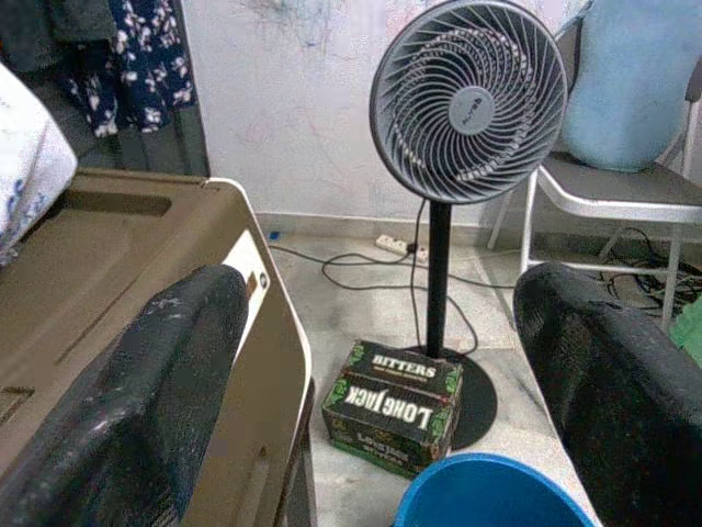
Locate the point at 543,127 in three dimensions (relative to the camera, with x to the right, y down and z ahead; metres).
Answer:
(0.262, -0.187, 0.610)

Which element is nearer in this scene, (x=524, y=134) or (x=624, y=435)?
(x=624, y=435)

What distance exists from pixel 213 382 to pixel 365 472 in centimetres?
89.4

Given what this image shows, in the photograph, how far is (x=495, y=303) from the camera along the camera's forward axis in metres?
1.275

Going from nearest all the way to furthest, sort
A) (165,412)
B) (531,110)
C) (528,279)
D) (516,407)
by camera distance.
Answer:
(165,412), (528,279), (531,110), (516,407)

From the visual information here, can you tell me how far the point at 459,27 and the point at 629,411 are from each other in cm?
60.2

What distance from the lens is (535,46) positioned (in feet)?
1.877

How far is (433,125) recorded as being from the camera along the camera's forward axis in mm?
608

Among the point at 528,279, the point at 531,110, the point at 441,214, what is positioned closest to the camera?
the point at 528,279

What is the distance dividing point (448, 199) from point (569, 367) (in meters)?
0.577

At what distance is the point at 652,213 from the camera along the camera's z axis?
3.360ft

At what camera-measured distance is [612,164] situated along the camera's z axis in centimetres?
117.5

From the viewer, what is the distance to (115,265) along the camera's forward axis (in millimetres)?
270

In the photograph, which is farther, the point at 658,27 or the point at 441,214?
the point at 658,27

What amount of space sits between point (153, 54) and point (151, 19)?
2.75 inches

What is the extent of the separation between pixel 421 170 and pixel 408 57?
0.487 feet

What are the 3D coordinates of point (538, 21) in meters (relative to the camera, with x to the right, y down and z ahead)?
(0.234, -0.307, 0.559)

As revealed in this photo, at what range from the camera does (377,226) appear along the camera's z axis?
1497 mm

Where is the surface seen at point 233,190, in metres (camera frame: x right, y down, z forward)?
(-0.088, -0.054, 0.328)

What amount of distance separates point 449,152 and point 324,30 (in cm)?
79.7

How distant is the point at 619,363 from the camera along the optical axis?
6.5 cm

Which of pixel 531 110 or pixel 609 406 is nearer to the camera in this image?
pixel 609 406

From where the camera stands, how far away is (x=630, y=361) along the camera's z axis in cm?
6.4
